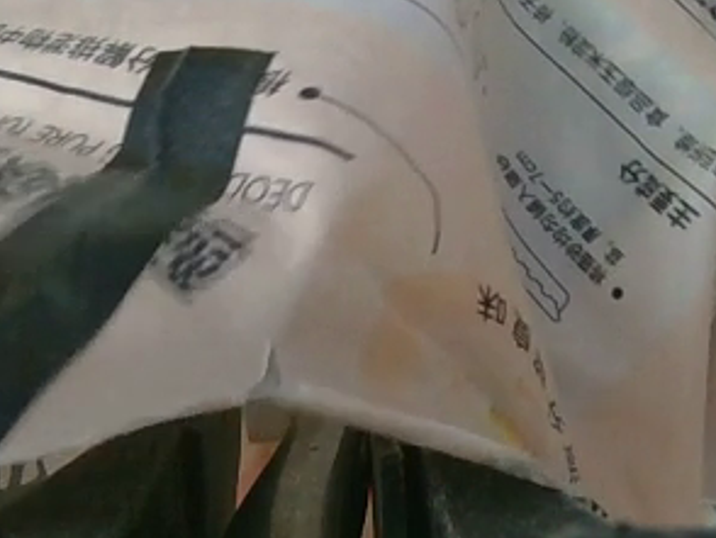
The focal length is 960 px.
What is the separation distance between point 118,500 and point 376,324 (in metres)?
0.031

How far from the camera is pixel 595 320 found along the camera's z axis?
0.150 m

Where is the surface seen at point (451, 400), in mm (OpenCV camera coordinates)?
(9, 13, 98)

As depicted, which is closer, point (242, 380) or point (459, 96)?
point (242, 380)

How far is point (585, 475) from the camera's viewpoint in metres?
0.141

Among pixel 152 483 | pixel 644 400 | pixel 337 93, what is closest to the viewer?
pixel 152 483

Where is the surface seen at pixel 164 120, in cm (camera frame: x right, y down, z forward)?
(-2.4, -1.9, 12.1)

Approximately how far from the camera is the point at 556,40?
0.555 ft

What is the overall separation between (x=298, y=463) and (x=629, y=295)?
2.70 inches

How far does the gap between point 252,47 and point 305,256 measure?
40mm

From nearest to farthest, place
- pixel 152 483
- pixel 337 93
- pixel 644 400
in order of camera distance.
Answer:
pixel 152 483 → pixel 337 93 → pixel 644 400

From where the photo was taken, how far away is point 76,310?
3.91 inches

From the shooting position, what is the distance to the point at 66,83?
131 mm

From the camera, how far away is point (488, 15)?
0.160 metres

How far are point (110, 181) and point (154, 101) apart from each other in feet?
0.050

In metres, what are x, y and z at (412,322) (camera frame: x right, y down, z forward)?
(0.006, 0.006, 0.102)

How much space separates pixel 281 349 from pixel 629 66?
0.101 metres

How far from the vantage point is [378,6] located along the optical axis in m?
0.132

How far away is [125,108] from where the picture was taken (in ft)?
0.407

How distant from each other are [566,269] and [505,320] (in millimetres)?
45

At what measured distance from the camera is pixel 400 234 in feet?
0.352

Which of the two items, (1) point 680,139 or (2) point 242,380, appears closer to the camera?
(2) point 242,380

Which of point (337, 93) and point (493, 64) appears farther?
point (493, 64)
